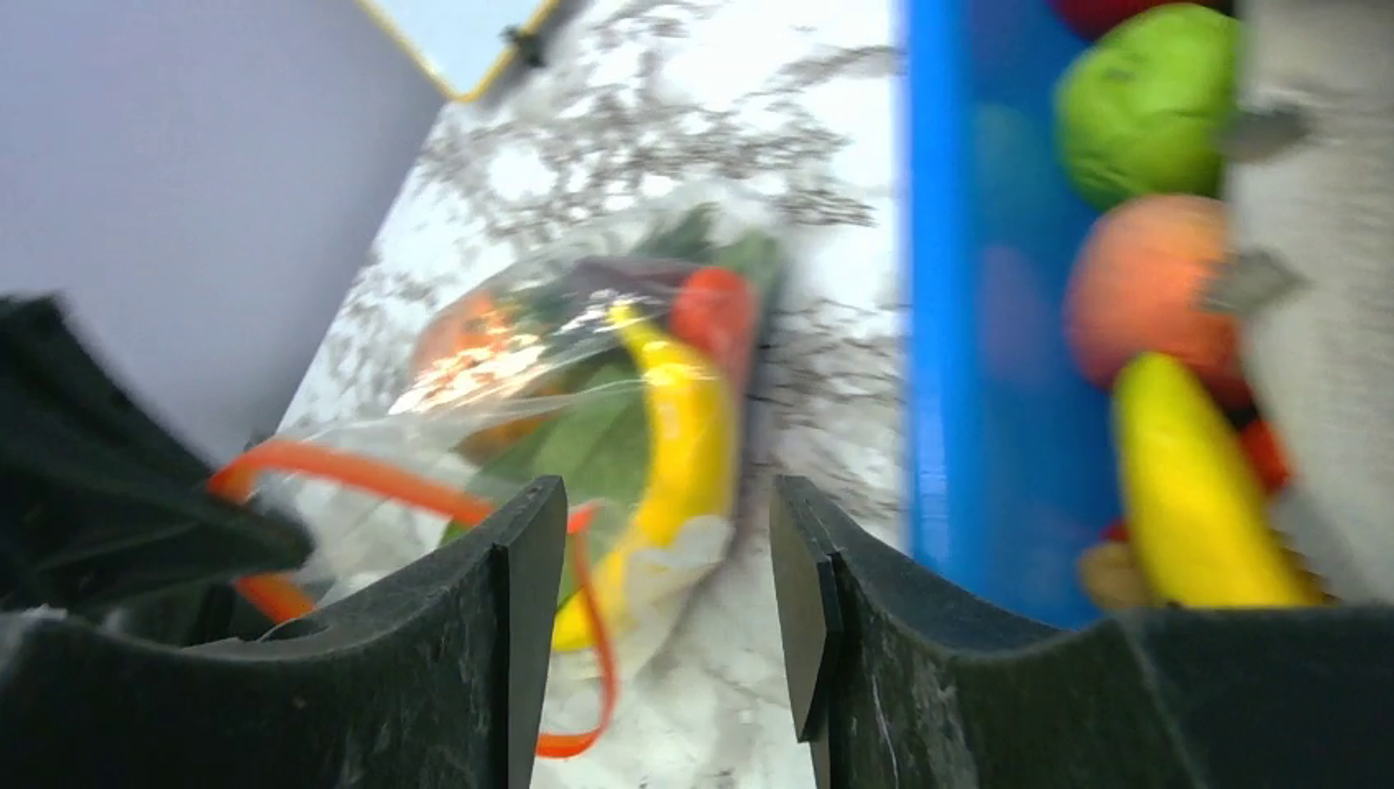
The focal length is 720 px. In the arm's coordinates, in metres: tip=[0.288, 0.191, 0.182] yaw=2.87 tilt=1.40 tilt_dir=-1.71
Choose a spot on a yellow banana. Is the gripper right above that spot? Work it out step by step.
Yellow banana: at (1217, 562)
Spot straight below the gripper: (946, 610)
Gap right in the picture ≈ 0.089 m
Gap up in the picture ≈ -0.013 m (as if seen from straight overhead; perspective puts the point's pixel above the landing spot)
Picture right, in the arm's axes = (cos(yaw), sin(yaw)) = (cos(2.87), sin(2.87)) = (-0.963, 0.268)
Picture up, in the arm's axes = (-sin(yaw), cos(yaw)) = (-0.268, -0.963)
Move = gap right × picture right + gap up × picture up = 0.089 × (-0.963, 0.268) + (-0.013) × (-0.268, -0.963) = (-0.082, 0.036) m
Goal = tip + move = (0.288, 0.191) + (-0.082, 0.036) = (0.206, 0.227) m
Length of the move = √((-0.082)² + 0.036²) = 0.090 m
Lined up (within 0.02 m)? 0.090 ≥ 0.02, so no
